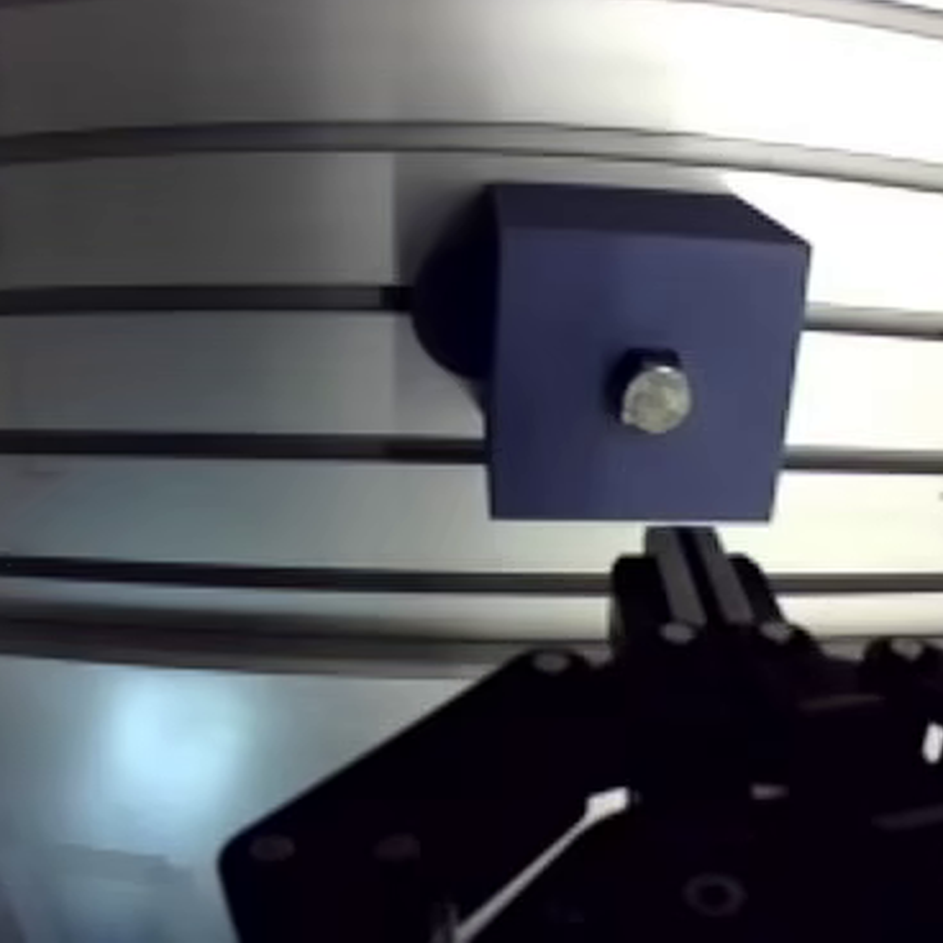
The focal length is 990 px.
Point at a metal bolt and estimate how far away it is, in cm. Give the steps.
Pixel: (654, 385)
Opposite edges: (654, 354), (654, 434)
Apparent size = 434 - 354 = 80 px
Actual size ≈ 1.9 cm
Depth = focal length × actual size / apparent size = 990 × 1.9 / 80 = 23.5 cm
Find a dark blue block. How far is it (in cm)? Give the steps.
Pixel: (636, 267)
Opposite edges: (490, 350), (792, 361)
Apparent size = √((792 - 490)² + (361 - 350)²) = 302 px
Actual size ≈ 7.4 cm
Depth = focal length × actual size / apparent size = 990 × 7.4 / 302 = 24.3 cm
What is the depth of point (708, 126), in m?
0.275
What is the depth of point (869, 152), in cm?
27.8
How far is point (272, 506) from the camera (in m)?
0.322
